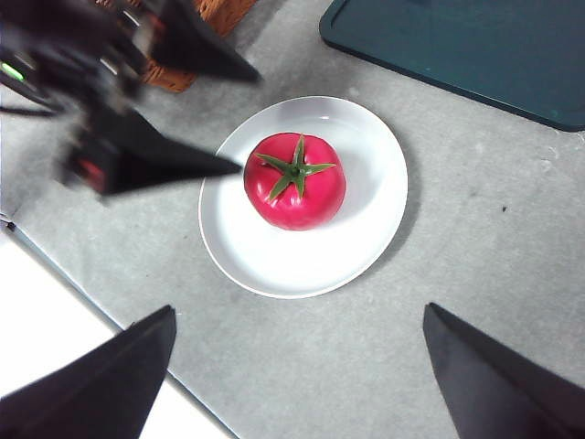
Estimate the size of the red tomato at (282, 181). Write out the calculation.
Actual size ≈ 7.9 cm
Edges: (244, 181), (345, 181)
Apparent size = 345 - 244 = 101 px
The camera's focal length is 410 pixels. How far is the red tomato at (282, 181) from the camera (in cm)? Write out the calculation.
Depth = focal length * actual size / apparent size = 410 * 7.9 / 101 = 32.1 cm
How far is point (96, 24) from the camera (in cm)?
22.5
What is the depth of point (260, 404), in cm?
32.0
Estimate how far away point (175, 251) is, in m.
0.390
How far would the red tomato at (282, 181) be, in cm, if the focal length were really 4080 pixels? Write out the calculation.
Depth = focal length * actual size / apparent size = 4080 * 7.9 / 101 = 319.1 cm
